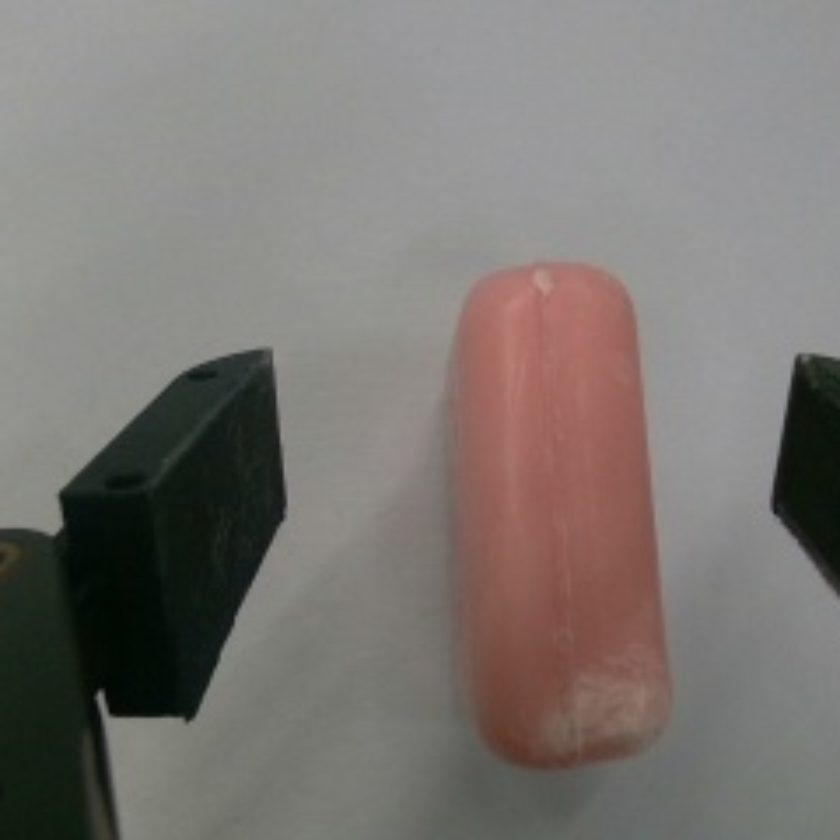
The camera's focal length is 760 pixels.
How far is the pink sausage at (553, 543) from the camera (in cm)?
11.6
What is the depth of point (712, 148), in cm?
19.3
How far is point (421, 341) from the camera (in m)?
0.175
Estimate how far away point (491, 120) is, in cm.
19.0
